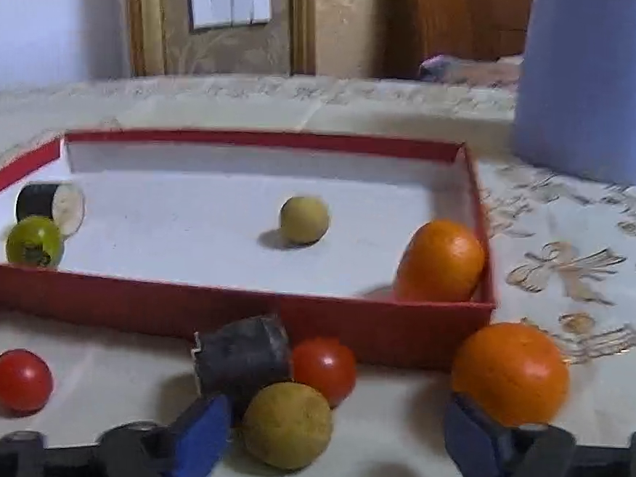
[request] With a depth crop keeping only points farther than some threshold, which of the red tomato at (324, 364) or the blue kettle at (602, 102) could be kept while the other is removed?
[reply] the blue kettle
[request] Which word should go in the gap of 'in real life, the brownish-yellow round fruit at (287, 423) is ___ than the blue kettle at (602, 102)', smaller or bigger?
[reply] smaller
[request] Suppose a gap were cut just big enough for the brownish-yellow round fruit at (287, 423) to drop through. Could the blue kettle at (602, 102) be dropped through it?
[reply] no
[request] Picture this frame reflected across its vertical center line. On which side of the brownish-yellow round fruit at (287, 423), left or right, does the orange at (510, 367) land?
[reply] left
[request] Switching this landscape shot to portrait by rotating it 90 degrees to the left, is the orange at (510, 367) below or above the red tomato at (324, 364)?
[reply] above
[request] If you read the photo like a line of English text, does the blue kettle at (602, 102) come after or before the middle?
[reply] after
